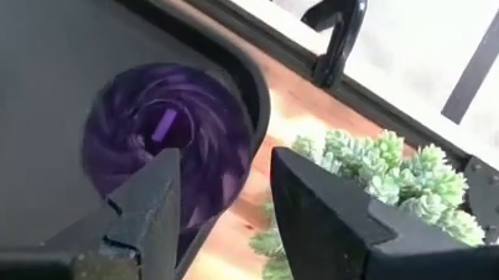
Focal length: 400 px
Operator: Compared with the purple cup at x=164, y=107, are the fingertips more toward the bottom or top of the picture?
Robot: bottom
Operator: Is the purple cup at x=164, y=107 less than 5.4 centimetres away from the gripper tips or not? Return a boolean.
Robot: false
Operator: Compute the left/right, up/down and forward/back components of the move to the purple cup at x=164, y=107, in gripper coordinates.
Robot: left 2.6 centimetres / down 2.7 centimetres / forward 10.5 centimetres
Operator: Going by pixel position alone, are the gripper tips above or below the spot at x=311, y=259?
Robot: above
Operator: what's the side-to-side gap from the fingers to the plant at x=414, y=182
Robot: right 13.5 centimetres
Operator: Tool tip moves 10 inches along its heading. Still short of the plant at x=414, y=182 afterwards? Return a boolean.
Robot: false
